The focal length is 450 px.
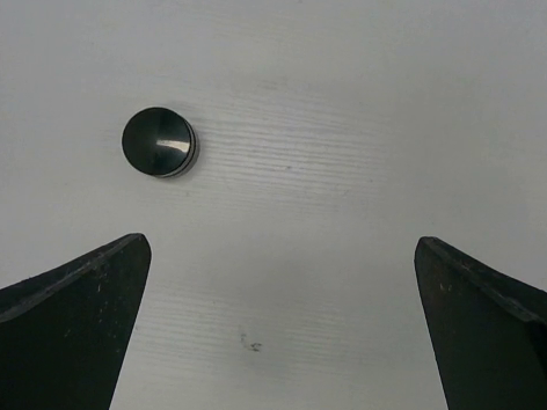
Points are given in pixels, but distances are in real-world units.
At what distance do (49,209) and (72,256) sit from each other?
0.037 m

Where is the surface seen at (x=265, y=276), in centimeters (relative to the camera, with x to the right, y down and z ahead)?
(-0.5, 5.1, 32.6)

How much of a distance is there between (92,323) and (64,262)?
0.238 meters

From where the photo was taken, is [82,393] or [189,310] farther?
[189,310]

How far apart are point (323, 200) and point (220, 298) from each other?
10.1 centimetres

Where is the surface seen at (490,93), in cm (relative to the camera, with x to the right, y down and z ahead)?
(16.1, -8.3, 32.4)

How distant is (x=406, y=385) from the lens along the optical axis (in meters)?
0.324

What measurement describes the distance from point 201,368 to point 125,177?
5.74 inches

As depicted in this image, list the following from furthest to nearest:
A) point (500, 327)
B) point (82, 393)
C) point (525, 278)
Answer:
point (525, 278)
point (82, 393)
point (500, 327)

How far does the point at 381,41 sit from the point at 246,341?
0.239m

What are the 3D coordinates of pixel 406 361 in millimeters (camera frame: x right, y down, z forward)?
(96, 113, 325)

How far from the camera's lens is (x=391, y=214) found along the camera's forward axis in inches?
12.79

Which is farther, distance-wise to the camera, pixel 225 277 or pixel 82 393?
pixel 225 277

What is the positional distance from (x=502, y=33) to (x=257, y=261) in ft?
0.815

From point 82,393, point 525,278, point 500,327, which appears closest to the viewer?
point 500,327

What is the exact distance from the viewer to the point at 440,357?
0.403 feet

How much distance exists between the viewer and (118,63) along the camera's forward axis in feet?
1.074

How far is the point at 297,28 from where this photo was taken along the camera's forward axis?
32.6 cm

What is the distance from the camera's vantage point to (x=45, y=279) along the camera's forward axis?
10.5cm

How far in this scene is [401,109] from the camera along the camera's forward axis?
1.067 feet

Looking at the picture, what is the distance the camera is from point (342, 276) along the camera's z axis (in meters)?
0.325

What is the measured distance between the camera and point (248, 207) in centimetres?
32.6

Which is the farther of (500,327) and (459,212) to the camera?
(459,212)
